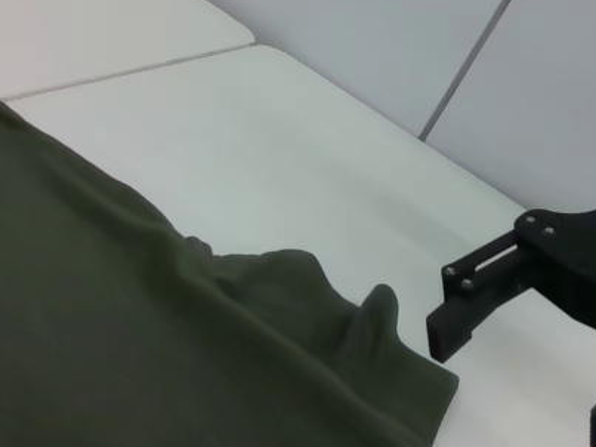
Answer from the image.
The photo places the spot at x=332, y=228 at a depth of 0.64 m.
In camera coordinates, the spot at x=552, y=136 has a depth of 0.83 m.
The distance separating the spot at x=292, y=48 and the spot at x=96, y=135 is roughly 0.36 m.
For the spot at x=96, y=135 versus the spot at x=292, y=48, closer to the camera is the spot at x=96, y=135.
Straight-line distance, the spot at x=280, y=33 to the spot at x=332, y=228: 0.34 m.
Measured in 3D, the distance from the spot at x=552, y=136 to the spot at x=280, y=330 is 0.44 m.
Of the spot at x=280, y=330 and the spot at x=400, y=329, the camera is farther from the spot at x=400, y=329.
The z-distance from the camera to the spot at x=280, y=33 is 0.91 m.
